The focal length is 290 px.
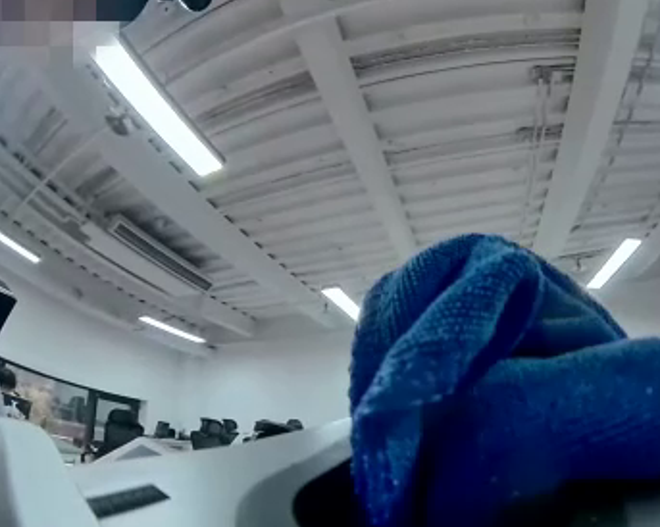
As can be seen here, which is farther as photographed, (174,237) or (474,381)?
(174,237)

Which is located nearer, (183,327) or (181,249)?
(181,249)

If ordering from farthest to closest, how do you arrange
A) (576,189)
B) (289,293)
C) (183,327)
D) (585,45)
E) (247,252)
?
(183,327)
(289,293)
(247,252)
(576,189)
(585,45)

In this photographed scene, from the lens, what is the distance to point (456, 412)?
62mm

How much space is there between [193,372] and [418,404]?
6.279 metres

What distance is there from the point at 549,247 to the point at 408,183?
5.417ft

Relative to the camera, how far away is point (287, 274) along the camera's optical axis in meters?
3.870

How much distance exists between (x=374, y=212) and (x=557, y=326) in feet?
9.002

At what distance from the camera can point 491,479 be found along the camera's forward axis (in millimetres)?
54

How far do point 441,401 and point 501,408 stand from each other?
16 millimetres

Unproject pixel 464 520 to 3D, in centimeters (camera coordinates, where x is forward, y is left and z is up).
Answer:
(5.5, -2.8, -6.8)

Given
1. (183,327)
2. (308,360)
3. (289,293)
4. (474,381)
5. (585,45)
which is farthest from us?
(183,327)

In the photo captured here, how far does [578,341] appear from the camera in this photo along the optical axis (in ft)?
0.220

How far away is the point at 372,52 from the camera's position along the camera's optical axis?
1.471 metres

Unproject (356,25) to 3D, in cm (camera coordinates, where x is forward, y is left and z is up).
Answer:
(135.6, -4.9, 129.4)

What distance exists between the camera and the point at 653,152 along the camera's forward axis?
53.96 inches

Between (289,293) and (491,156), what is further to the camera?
(289,293)

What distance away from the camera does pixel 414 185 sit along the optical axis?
92.17 inches

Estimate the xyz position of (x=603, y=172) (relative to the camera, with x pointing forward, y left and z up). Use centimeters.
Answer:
(172.1, -234.0, 85.8)

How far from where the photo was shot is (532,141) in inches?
67.24

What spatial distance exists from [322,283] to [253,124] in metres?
2.411

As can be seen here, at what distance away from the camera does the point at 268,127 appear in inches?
82.13

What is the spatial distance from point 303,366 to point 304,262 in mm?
1780
